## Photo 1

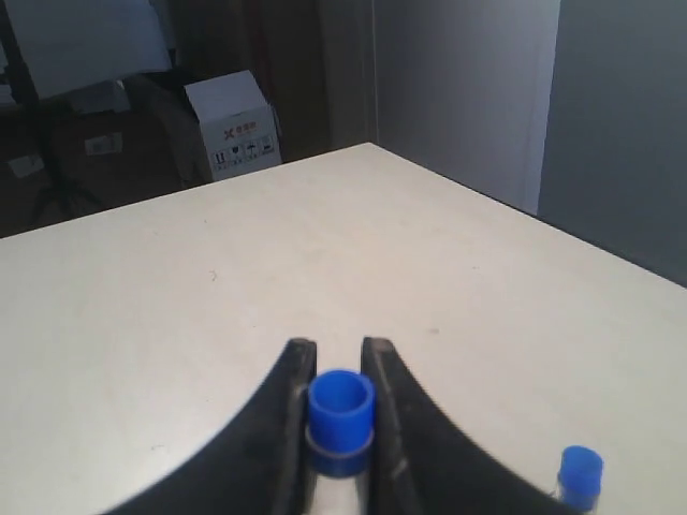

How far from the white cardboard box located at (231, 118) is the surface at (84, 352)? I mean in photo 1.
107.6 cm

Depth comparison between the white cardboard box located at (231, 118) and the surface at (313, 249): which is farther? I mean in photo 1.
The white cardboard box located at (231, 118)

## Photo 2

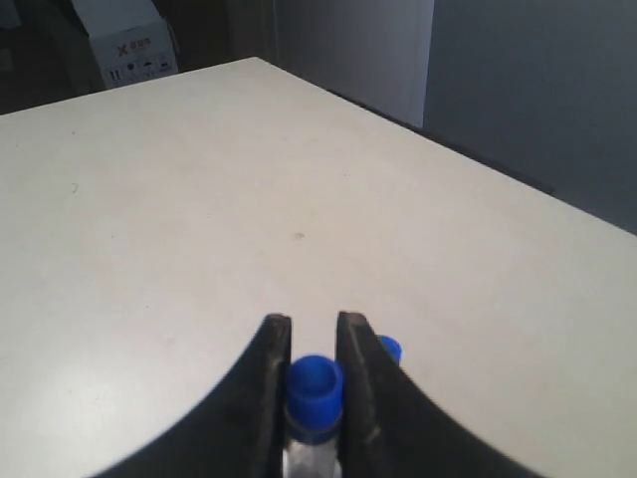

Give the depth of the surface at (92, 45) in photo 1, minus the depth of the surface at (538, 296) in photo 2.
116.6 cm

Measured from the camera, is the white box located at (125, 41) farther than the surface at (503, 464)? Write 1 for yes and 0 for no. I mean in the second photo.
1

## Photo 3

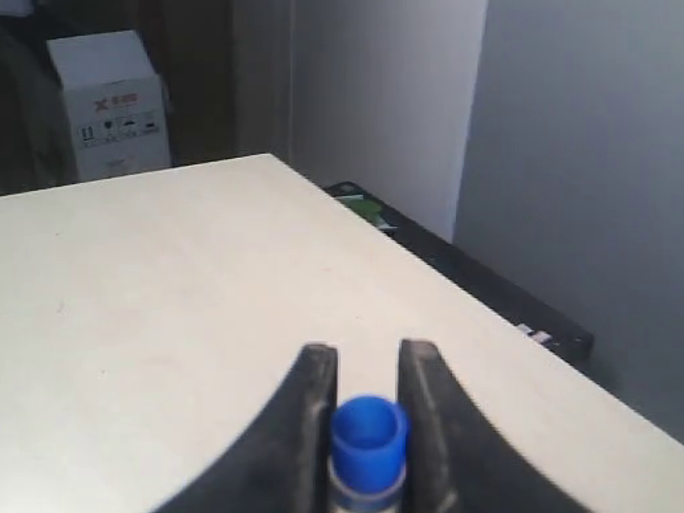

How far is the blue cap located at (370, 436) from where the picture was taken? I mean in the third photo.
9.9 cm

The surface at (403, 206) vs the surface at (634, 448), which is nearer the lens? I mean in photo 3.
The surface at (634, 448)

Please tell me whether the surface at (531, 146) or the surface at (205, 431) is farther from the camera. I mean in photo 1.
The surface at (531, 146)

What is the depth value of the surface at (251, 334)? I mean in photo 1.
40.7 cm

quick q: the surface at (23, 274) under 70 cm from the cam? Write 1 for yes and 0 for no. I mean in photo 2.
1

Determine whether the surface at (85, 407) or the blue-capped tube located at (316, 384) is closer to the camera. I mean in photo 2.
The blue-capped tube located at (316, 384)

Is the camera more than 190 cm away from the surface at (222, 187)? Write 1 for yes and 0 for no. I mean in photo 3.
0

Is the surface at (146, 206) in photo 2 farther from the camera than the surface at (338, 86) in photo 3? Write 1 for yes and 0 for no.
0

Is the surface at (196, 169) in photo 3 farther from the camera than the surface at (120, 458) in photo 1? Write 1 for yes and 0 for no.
1

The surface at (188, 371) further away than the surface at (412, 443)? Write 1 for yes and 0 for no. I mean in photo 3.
1

